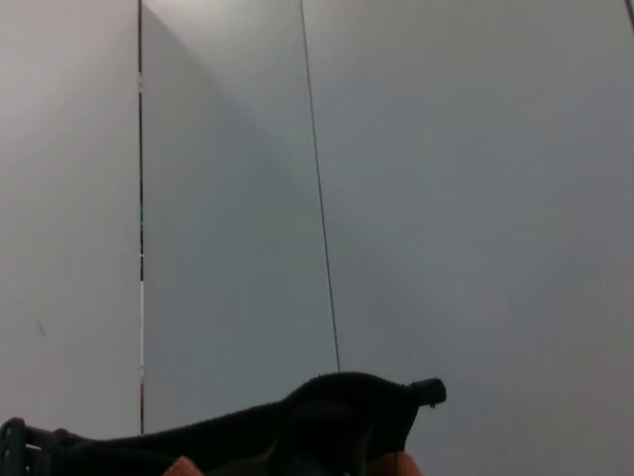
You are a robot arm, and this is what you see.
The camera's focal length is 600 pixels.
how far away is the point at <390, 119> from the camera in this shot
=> ~72.9 cm
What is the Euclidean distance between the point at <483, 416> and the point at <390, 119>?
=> ~35.6 cm
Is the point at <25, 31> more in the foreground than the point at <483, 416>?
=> No
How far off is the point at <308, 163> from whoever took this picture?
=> ~80.2 cm
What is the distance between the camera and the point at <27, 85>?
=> ~93.3 cm
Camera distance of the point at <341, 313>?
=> ~72.1 cm
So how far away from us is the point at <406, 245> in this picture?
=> ~68.1 cm
